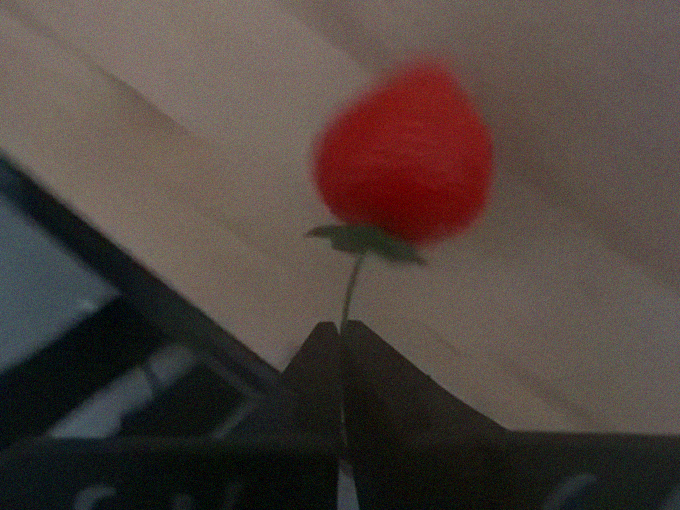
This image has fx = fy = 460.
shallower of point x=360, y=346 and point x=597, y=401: point x=360, y=346
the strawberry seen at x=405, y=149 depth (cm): 10.8
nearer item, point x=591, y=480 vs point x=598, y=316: point x=591, y=480
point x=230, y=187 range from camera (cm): 15.6
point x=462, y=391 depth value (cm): 16.5
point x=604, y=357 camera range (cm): 14.6
